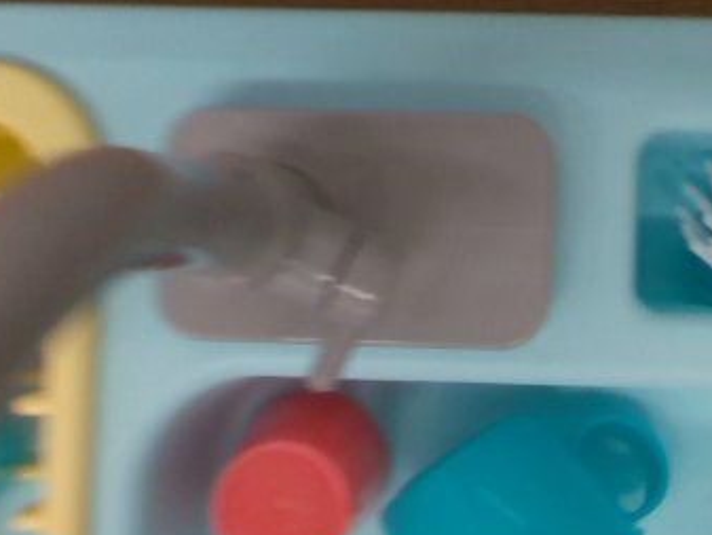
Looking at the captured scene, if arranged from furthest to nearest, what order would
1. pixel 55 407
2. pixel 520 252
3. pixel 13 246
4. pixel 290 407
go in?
1. pixel 290 407
2. pixel 55 407
3. pixel 520 252
4. pixel 13 246

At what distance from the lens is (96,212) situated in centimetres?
15.1

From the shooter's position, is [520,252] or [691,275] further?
[691,275]

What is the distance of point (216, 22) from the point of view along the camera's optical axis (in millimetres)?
285

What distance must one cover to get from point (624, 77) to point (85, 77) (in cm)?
11.9

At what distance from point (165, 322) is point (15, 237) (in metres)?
0.129

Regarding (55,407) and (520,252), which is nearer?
(520,252)

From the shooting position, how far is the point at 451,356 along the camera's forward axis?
0.913 ft

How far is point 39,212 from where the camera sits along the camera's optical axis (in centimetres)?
14.6

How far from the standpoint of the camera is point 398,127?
26.5 cm

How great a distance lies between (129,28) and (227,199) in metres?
0.101

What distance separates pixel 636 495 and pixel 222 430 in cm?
10.8

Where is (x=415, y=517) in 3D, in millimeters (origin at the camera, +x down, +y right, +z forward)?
(58, 14, 304)

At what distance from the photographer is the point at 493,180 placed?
264 mm

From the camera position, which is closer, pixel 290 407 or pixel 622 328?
pixel 622 328

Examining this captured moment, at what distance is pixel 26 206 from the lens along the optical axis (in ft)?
0.480

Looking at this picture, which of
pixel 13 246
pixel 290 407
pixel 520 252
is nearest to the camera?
pixel 13 246

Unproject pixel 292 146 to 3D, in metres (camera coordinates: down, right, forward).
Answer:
(-0.025, -0.013, 0.267)

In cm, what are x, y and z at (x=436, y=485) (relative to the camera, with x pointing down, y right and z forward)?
(5.1, 1.9, 30.1)

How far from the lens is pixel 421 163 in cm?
26.4

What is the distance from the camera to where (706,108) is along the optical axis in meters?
0.274

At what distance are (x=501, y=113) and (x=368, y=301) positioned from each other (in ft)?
0.215

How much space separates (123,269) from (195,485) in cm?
17.6
